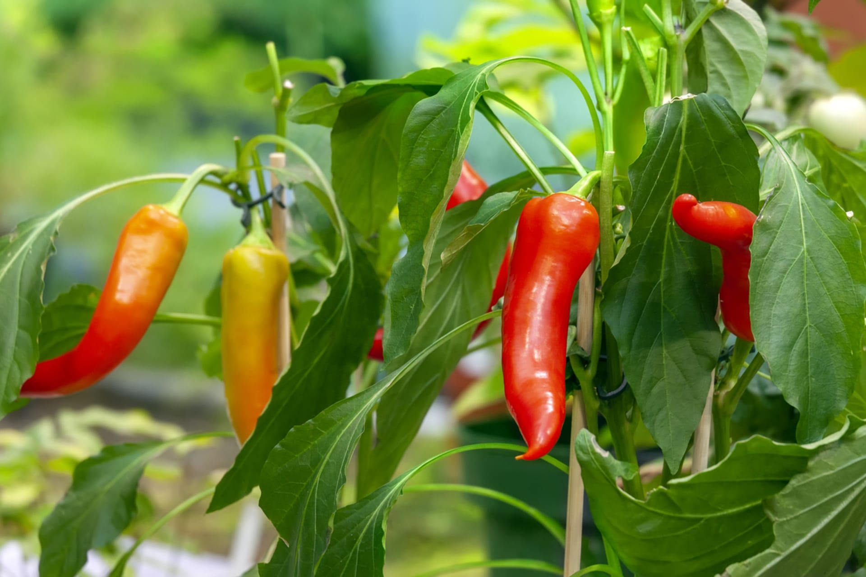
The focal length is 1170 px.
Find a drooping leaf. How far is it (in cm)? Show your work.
Pixel: (677, 263)
Opposite edges: (670, 465), (698, 94)
Size in the image = √((698 − 670)² + (465 − 94)²) = 372 px
Physical size ≈ 12.8 cm
Distance = focal length × physical size / size in the image = 1170 × 12.8 / 372 = 40.3 cm
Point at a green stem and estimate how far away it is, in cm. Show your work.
Pixel: (138, 181)
Opposite edges: (56, 208), (228, 188)
Size in the image = √((228 − 56)² + (208 − 188)²) = 173 px
Physical size ≈ 7.2 cm
Distance = focal length × physical size / size in the image = 1170 × 7.2 / 173 = 48.7 cm
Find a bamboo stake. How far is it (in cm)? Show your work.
Pixel: (281, 245)
Opposite edges: (275, 152), (284, 368)
Size in the image = √((284 − 275)² + (368 − 152)²) = 216 px
Physical size ≈ 9.5 cm
Distance = focal length × physical size / size in the image = 1170 × 9.5 / 216 = 51.5 cm
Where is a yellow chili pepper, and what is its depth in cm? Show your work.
Pixel: (250, 325)
Opposite edges: (241, 443), (254, 213)
Size in the image = √((254 − 241)² + (443 − 213)²) = 230 px
Physical size ≈ 9.7 cm
Distance = focal length × physical size / size in the image = 1170 × 9.7 / 230 = 49.3 cm
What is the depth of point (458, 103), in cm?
40.7
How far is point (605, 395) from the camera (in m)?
0.421
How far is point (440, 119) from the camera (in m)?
0.406
